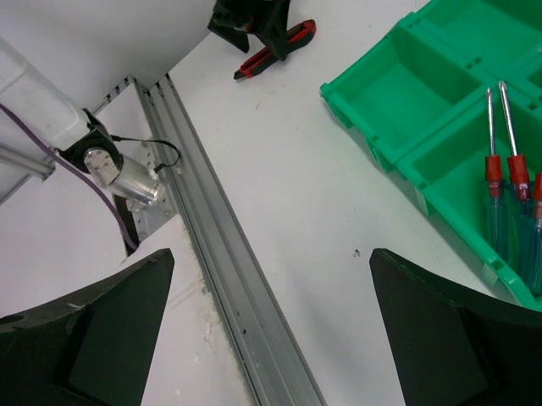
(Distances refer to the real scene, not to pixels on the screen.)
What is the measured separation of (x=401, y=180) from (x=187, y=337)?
1.121 ft

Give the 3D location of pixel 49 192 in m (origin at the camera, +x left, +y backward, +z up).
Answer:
(0.526, -0.768, 0.030)

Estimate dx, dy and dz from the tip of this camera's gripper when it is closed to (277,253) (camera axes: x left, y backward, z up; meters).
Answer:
(-0.005, -0.286, -0.039)

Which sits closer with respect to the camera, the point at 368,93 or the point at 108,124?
the point at 368,93

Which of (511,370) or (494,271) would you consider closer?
(511,370)

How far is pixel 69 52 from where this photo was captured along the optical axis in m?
0.669

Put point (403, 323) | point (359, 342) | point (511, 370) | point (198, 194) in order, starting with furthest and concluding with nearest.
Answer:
point (198, 194)
point (359, 342)
point (403, 323)
point (511, 370)

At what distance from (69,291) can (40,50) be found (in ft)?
1.551

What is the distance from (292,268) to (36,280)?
568mm

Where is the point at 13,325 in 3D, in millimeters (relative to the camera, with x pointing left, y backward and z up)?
(56, -70, -26)

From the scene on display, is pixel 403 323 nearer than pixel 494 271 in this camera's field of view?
Yes

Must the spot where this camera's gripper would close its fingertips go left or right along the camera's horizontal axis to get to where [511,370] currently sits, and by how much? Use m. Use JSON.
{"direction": "right", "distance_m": 0.047}

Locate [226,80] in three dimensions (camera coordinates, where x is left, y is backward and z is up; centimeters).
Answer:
(8.9, -60.5, 22.7)

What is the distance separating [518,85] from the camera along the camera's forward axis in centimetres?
28.9

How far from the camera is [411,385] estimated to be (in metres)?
0.108

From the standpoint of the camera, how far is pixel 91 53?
68.4cm

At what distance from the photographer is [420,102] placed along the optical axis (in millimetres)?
410

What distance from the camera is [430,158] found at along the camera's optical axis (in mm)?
322

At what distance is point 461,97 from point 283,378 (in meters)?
0.368

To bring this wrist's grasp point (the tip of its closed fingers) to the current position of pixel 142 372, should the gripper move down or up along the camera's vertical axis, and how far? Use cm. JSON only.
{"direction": "down", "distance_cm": 3.6}

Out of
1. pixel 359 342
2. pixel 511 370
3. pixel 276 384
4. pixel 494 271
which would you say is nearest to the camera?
pixel 511 370

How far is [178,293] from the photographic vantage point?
0.476m

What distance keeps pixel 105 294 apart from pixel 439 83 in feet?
1.330

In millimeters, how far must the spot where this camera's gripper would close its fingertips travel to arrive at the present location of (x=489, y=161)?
254

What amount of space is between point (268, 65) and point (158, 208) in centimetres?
30.2

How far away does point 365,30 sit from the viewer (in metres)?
0.494

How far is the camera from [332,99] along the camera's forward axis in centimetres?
38.3
